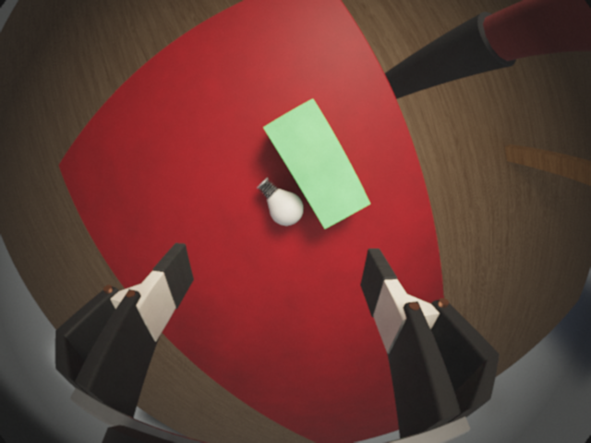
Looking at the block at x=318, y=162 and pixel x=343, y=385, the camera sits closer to the block at x=318, y=162.
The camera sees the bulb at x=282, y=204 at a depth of 226 mm.
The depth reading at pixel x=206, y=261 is 288 mm.
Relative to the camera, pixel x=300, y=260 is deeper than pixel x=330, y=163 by 84 mm.
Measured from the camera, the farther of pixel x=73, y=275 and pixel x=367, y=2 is pixel x=73, y=275.
